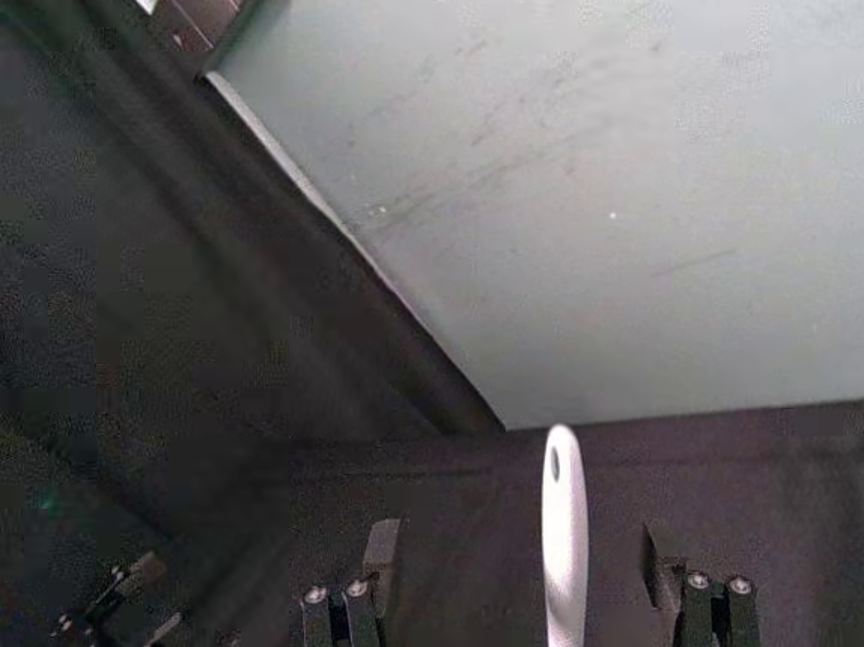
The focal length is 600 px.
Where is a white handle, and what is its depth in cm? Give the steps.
Location: (563, 480)
Edge pixels: (542, 540), (587, 540)
Size in pixels = 587 - 542 = 45 px
True size ≈ 1.3 cm
Depth = focal length * true size / size in pixels = 600 * 1.3 / 45 = 17.3 cm
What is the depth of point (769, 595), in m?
0.283
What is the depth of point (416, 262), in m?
0.912
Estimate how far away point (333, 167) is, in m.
0.863
